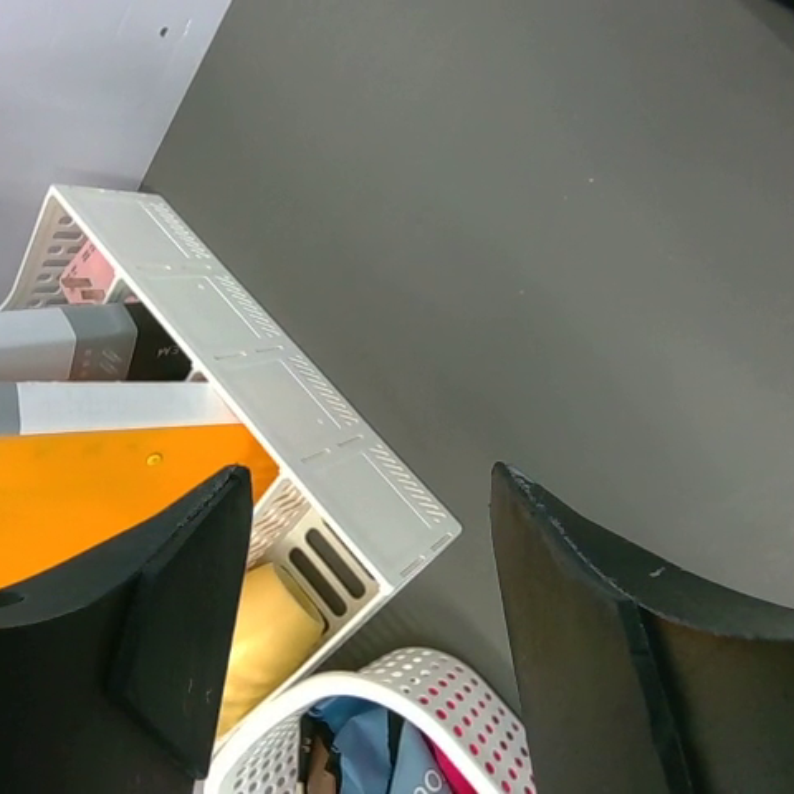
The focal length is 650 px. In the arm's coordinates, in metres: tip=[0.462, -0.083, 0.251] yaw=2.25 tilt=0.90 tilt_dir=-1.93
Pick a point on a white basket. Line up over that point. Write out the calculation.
White basket: pixel (416, 682)
Where the gripper would land: (607, 385)
Gap right in the picture ≈ -0.085 m
Gap up in the picture ≈ -0.169 m
Picture right, in the arm's axes = (cos(yaw), sin(yaw)) = (cos(2.25), sin(2.25)) = (-0.628, 0.778)
Picture up, in the arm's axes = (-sin(yaw), cos(yaw)) = (-0.778, -0.628)
Move = gap right × picture right + gap up × picture up = -0.085 × (-0.628, 0.778) + (-0.169) × (-0.778, -0.628) = (0.185, 0.040) m
New position = tip + move = (0.462, -0.083) + (0.185, 0.040) = (0.647, -0.043) m
Distance to move = √(0.185² + 0.040²) = 0.189 m
Lined up before the move (within 0.02 m)? 0.189 ≥ 0.02, so no
